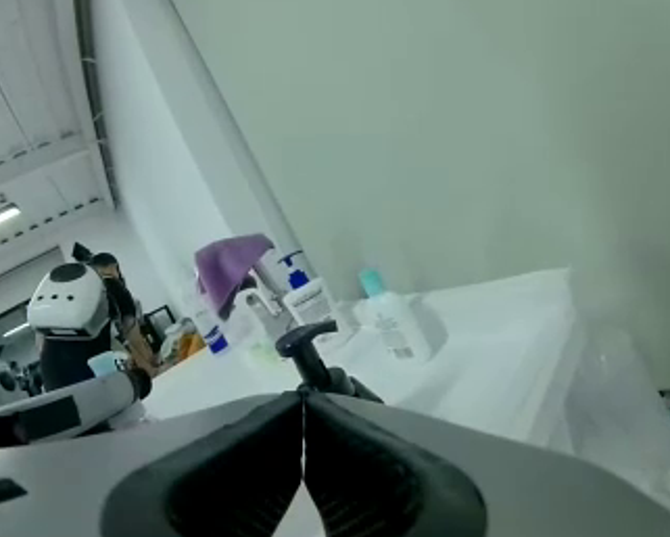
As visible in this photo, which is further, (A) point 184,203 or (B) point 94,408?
(A) point 184,203

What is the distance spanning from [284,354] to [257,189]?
80.5cm

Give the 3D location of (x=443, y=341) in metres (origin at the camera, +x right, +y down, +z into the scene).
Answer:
(0.140, 0.095, 0.399)

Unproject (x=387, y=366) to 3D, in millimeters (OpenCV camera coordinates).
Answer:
(70, 130, 413)

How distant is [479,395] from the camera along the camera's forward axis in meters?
0.282

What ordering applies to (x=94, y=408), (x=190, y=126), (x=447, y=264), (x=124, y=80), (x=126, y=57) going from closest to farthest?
(x=94, y=408)
(x=447, y=264)
(x=190, y=126)
(x=126, y=57)
(x=124, y=80)

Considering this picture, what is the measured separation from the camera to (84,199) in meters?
3.615

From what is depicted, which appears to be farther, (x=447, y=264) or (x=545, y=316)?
(x=447, y=264)

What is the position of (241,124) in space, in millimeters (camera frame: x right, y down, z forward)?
(-306, -472, 940)

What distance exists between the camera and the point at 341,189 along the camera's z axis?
2.500 feet

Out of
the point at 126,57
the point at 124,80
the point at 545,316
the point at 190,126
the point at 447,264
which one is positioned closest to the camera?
the point at 545,316

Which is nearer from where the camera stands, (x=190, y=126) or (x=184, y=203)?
(x=190, y=126)

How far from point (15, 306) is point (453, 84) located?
5.455 m

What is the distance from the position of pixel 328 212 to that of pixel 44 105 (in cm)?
280.2

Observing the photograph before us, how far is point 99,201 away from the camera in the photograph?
3.800 meters

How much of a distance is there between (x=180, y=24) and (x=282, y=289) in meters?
1.069

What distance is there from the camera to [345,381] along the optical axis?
0.262m

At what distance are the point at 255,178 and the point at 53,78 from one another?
2275 mm

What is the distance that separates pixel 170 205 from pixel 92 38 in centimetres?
141.1

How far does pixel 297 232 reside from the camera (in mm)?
1005

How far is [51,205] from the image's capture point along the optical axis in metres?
3.169

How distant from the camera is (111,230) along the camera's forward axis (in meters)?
3.864

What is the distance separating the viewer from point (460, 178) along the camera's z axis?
52.7cm
